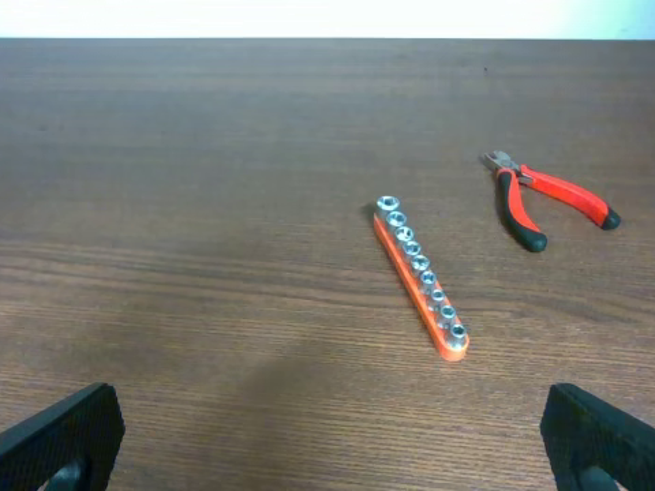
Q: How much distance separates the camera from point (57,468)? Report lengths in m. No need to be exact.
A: 0.07 metres
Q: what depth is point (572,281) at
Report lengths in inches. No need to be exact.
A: 11 inches
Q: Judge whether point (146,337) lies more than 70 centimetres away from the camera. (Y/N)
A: N
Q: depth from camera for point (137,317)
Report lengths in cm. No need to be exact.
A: 27 centimetres
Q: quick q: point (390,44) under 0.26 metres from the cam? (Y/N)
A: N
